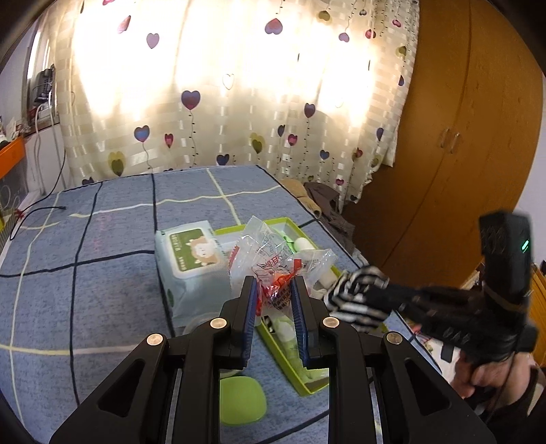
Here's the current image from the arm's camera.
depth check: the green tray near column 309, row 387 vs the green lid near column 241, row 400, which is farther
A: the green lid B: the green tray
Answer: B
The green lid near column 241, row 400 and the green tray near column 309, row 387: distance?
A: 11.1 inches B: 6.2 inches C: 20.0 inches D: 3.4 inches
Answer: D
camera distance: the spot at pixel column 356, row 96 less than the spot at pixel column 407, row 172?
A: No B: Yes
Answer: B
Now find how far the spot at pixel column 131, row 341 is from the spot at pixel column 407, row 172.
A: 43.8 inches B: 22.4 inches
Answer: A
